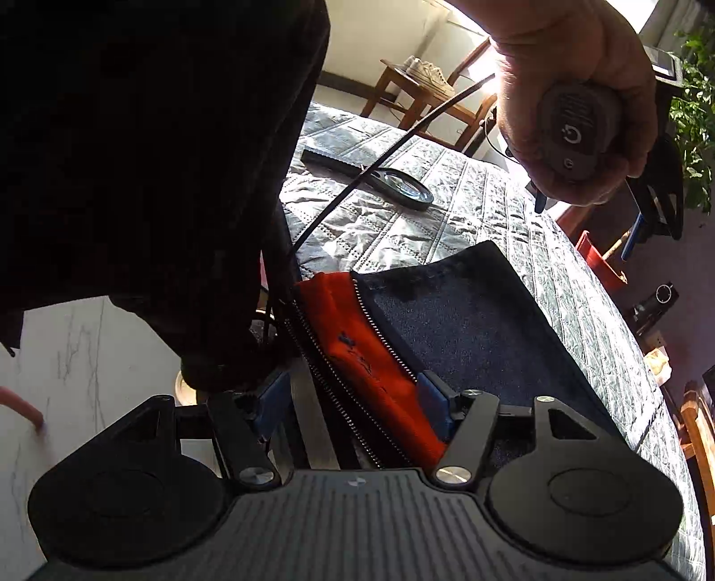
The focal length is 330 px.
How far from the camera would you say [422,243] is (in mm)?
334

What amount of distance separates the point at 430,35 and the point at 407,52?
22.5cm

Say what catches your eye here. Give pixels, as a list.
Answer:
- magnifying glass (409, 187)

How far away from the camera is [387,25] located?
1743 millimetres

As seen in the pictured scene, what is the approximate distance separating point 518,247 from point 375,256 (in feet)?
0.944

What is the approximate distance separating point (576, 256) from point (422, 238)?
1.589ft

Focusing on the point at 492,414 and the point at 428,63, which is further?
the point at 428,63

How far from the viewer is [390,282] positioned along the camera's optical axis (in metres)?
0.261

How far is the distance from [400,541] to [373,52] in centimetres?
260.3

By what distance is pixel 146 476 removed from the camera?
0.048 metres

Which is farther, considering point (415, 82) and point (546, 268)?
point (415, 82)

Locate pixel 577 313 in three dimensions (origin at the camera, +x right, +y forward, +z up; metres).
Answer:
(0.336, 0.432, -0.023)

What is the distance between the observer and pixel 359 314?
0.679ft

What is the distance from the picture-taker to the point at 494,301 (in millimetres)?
310

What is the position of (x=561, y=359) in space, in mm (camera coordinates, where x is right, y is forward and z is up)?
(214, 300, -64)

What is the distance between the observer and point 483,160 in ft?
4.410

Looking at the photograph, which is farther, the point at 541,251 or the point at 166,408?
the point at 541,251

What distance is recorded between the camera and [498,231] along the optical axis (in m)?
0.456
